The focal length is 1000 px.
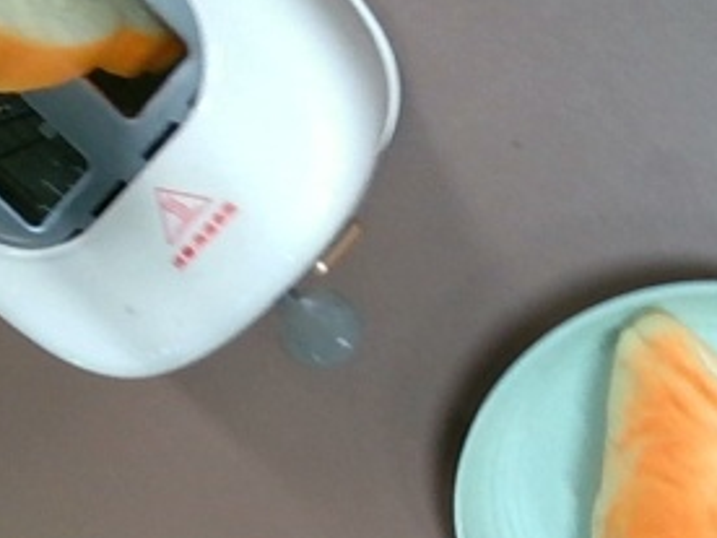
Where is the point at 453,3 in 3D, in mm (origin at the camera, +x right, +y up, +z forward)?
(37, 105, 417)

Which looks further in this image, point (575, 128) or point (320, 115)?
point (575, 128)

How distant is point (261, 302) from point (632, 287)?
0.699 ft

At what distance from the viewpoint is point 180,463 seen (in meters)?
0.473

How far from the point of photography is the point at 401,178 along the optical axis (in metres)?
0.435

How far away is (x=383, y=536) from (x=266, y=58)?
0.284 m

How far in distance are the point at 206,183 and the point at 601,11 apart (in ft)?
0.701

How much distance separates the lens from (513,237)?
438 mm

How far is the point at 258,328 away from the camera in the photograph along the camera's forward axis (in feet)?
1.492

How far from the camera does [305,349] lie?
0.300 meters

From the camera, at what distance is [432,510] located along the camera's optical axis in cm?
47.0

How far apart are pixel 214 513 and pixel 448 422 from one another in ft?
0.404

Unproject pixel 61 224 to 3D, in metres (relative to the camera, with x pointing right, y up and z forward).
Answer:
(-0.084, 0.012, 0.279)

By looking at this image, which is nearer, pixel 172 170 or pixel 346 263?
pixel 172 170

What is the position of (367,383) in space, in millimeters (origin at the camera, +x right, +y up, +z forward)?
(4, -53, 458)

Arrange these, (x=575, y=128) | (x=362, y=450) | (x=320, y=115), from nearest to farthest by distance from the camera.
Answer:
(x=320, y=115)
(x=575, y=128)
(x=362, y=450)

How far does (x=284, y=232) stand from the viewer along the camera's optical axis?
10.78 inches

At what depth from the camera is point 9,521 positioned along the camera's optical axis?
487 millimetres

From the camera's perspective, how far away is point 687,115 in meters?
0.422

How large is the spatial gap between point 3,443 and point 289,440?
0.143 metres

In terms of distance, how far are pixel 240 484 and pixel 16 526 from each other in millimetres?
120

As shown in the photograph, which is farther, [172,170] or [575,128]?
[575,128]

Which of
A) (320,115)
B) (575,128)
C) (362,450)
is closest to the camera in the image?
(320,115)
